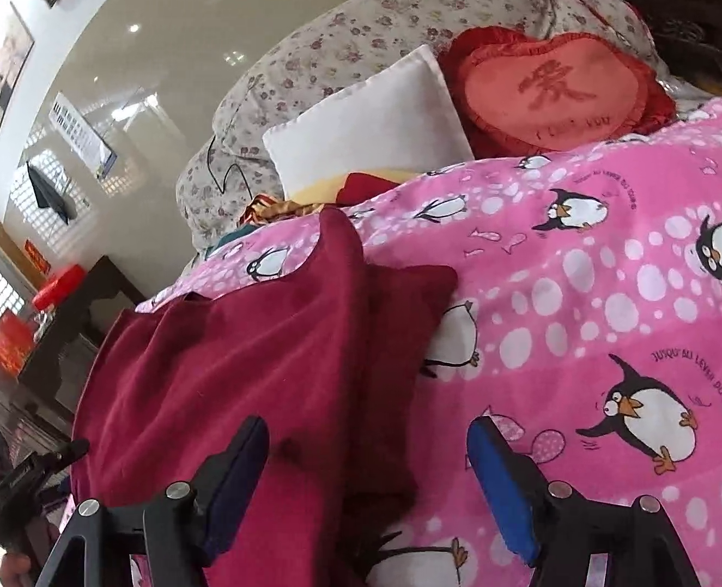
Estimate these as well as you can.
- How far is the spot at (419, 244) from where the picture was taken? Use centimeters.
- Approximately 24.4 cm
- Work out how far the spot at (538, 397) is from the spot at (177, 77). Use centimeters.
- Approximately 125.5 cm
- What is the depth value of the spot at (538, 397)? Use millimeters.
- Approximately 125 mm
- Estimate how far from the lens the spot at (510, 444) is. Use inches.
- Approximately 4.5 in
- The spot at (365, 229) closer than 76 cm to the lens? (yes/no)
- Yes
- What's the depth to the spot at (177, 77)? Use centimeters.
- Approximately 83.0 cm
